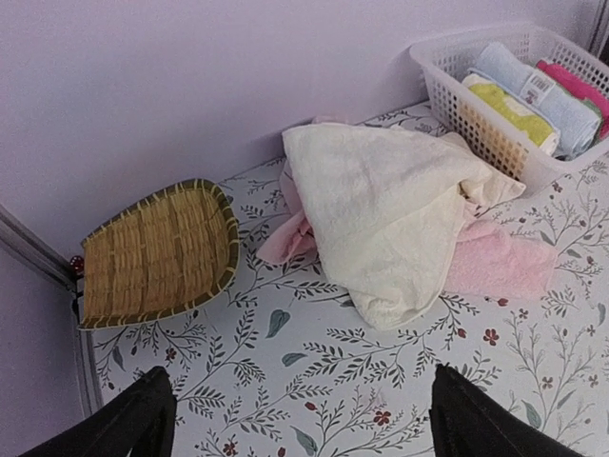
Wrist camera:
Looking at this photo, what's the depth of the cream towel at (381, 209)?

About 26.8 cm.

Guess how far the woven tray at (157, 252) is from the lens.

Depth: 36.0 cm.

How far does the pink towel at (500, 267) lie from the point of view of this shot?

Around 28.0 cm.

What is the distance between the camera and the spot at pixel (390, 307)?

The camera is 28.6 cm from the spot at pixel (390, 307).

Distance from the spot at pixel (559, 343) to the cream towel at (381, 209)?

Looks like 23.5 cm.

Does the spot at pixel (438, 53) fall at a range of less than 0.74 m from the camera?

yes

